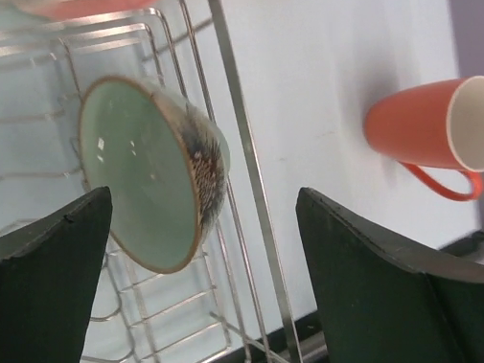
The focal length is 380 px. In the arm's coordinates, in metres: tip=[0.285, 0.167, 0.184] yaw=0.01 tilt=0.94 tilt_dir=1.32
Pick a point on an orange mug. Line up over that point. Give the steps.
Orange mug: pixel (437, 134)
Where the gripper would land: (174, 188)
Gap right in the picture ~ 0.239 m
Gap up in the picture ~ 0.034 m
Picture right, in the arm's axes = (cos(yaw), sin(yaw)) = (cos(0.01), sin(0.01)) = (1.000, 0.010)
Picture up, in the arm's axes = (-sin(yaw), cos(yaw)) = (-0.010, 1.000)
Move = gap right * picture right + gap up * picture up = 0.239 * (1.000, 0.010) + 0.034 * (-0.010, 1.000) = (0.239, 0.036) m
New position = tip + move = (0.285, 0.167) + (0.239, 0.036) = (0.524, 0.203) m
Length of the move = sqrt(0.239**2 + 0.036**2) = 0.242 m
Lined up already (within 0.02 m)? 0.242 >= 0.02, so no
